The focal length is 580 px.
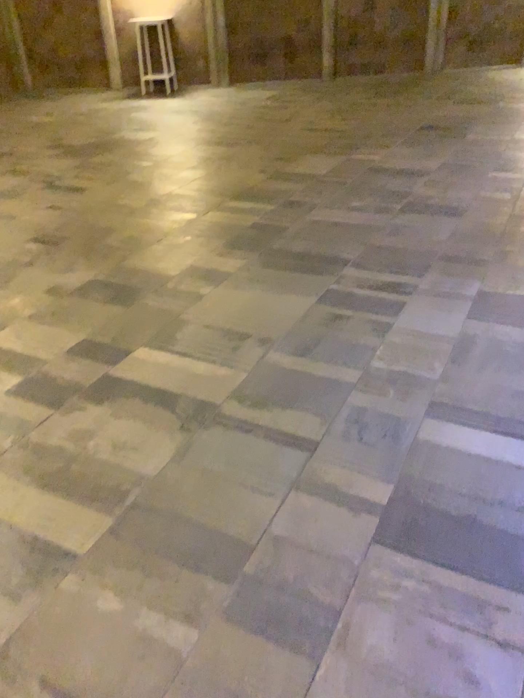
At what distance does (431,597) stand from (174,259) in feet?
8.97

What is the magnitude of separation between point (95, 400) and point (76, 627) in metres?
1.05

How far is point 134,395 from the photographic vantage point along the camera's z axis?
2.45 m

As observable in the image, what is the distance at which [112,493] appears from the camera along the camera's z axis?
1950 mm

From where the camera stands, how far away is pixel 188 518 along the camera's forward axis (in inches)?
72.7

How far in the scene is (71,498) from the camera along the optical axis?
1.94 metres

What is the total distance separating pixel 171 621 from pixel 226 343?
1460 mm

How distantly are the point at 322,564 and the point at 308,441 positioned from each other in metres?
0.55

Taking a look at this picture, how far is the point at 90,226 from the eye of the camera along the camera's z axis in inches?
175

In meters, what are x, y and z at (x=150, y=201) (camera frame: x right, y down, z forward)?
(-0.94, -1.19, 4.93)

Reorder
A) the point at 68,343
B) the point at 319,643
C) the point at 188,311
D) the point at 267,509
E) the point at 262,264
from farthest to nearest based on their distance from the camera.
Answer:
the point at 262,264 → the point at 188,311 → the point at 68,343 → the point at 267,509 → the point at 319,643

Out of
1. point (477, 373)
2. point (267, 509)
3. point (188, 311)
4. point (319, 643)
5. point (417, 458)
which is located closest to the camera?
point (319, 643)

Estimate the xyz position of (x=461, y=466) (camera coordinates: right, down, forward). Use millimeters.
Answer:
(691, 431, 1998)

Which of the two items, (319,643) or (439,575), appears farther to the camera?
(439,575)

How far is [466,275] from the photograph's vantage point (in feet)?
11.1

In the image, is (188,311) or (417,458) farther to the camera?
(188,311)

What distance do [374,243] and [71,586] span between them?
290 centimetres

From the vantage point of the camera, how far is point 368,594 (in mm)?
1581

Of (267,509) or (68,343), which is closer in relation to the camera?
(267,509)

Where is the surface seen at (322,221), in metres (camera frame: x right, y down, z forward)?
(0.45, -0.89, 4.29)

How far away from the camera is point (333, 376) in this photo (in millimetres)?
2512

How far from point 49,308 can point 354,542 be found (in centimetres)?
223

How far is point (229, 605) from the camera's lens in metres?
1.57
